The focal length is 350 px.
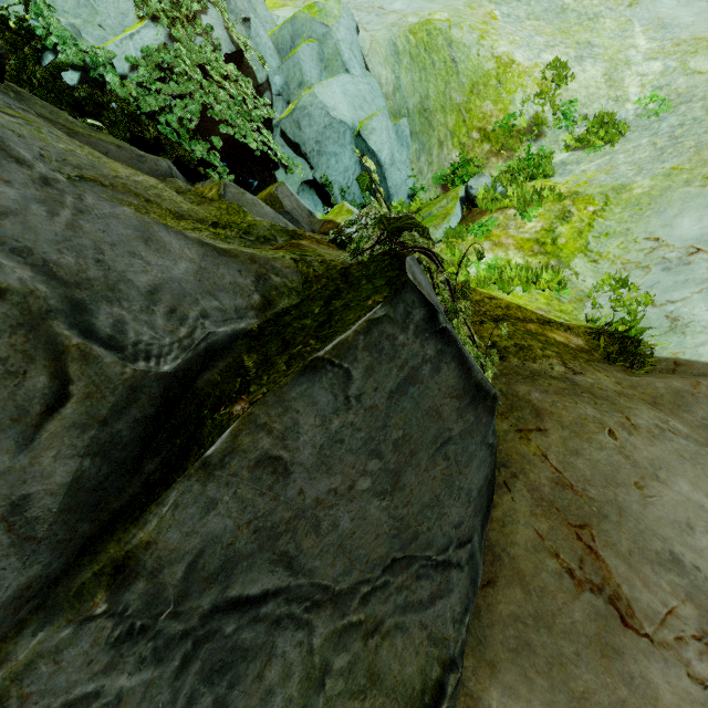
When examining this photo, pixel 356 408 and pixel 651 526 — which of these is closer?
pixel 356 408

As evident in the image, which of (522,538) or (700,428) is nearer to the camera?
(522,538)

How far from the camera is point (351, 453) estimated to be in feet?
4.61

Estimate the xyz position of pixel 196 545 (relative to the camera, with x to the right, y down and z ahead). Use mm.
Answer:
(-506, 616, 1136)

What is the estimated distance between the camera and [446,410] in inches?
66.6

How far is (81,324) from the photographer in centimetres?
96

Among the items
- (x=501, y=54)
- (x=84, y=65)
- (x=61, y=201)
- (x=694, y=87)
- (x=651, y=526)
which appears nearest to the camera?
(x=61, y=201)

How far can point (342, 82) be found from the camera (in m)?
11.2

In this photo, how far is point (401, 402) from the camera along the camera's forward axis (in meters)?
1.49

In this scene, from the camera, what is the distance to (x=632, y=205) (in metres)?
7.20

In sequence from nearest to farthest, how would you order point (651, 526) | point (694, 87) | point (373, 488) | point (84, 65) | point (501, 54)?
point (373, 488)
point (651, 526)
point (84, 65)
point (694, 87)
point (501, 54)

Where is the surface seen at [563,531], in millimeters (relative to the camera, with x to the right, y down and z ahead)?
(1506, 1275, 2543)

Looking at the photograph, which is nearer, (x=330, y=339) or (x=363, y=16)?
(x=330, y=339)

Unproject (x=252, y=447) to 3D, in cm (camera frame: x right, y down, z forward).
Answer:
(-34, 31, 119)

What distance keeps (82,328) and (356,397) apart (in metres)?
0.87

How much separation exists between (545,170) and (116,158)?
374 inches

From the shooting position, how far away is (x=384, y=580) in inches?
66.1

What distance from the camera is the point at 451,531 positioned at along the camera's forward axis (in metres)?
1.92

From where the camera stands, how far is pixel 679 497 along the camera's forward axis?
288cm

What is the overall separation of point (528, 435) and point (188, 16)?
400 inches

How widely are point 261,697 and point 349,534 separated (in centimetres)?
65

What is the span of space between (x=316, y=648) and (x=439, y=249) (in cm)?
861

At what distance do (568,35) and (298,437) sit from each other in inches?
596
